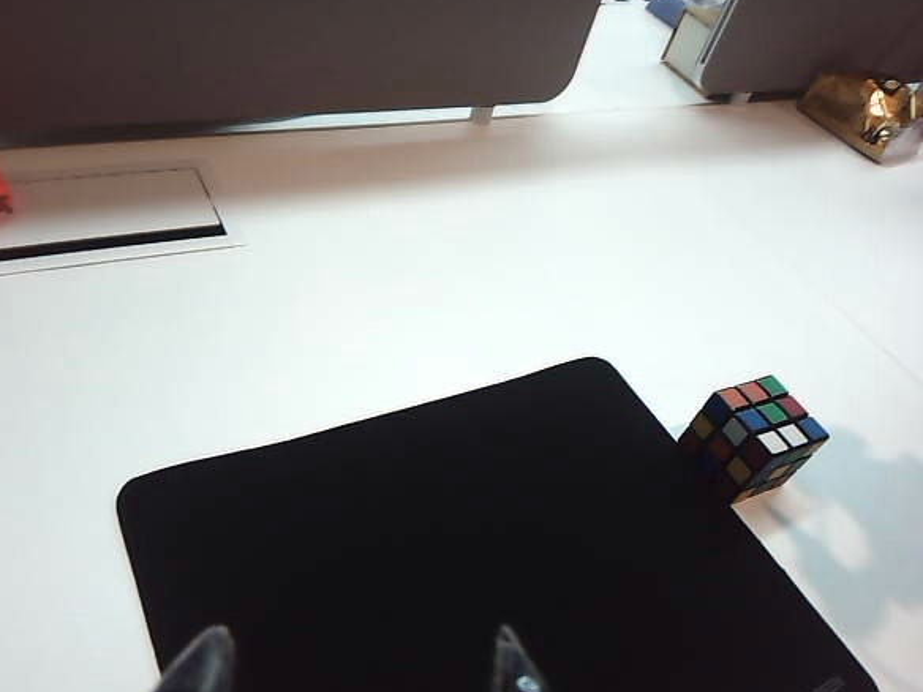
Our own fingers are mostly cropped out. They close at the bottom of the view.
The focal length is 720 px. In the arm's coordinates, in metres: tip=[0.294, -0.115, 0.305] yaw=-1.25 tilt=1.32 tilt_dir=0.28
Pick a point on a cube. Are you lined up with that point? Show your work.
Cube: at (753, 433)
Spot straight below the gripper: below the picture
Offset right in the picture ≈ 0.253 m
Offset up in the picture ≈ 0.269 m
Picture right, in the arm's axes = (cos(yaw), sin(yaw)) = (cos(-1.25), sin(-1.25)) = (0.315, -0.949)
Picture up, in the arm's axes = (-sin(yaw), cos(yaw)) = (0.949, 0.315)
Move = offset right × picture right + offset up × picture up = 0.253 × (0.315, -0.949) + 0.269 × (0.949, 0.315) = (0.335, -0.155) m
Goal = tip + move = (0.294, -0.115) + (0.335, -0.155) = (0.629, -0.270) m
Distance to move = √(0.335² + (-0.155)²) = 0.369 m
Lined up (within 0.02 m)? 0.369 ≥ 0.02, so no
